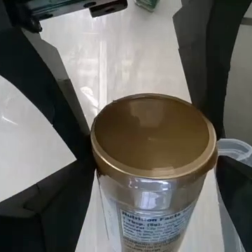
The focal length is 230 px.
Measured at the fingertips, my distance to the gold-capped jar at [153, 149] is 1.1 cm.
